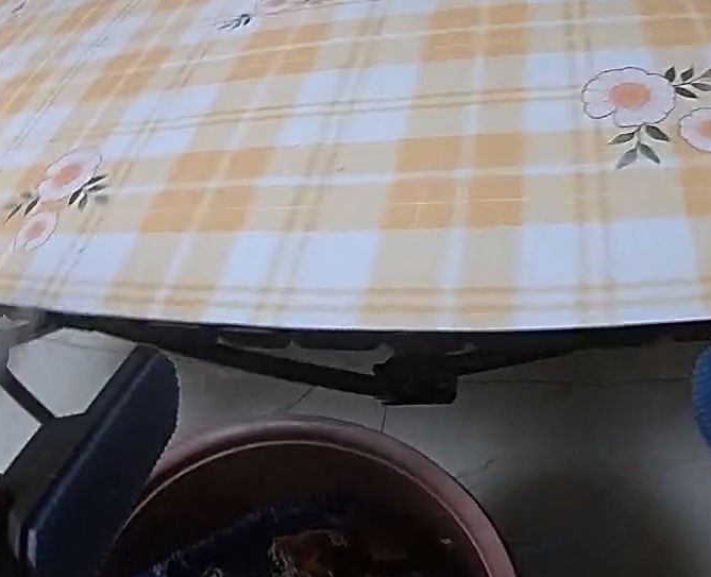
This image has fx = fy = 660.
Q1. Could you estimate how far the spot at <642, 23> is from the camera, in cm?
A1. approx. 26 centimeters

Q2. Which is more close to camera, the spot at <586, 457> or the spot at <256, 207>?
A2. the spot at <256, 207>

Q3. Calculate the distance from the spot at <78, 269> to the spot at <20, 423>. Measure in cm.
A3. approx. 73 centimeters

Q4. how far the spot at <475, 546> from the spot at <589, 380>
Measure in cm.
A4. approx. 44 centimeters

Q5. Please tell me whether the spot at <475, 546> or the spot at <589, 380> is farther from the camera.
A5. the spot at <589, 380>

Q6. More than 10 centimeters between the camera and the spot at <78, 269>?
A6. yes

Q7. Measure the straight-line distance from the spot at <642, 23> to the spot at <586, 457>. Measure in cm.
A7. approx. 49 centimeters

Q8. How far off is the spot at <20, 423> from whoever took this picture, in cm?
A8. approx. 85 centimeters

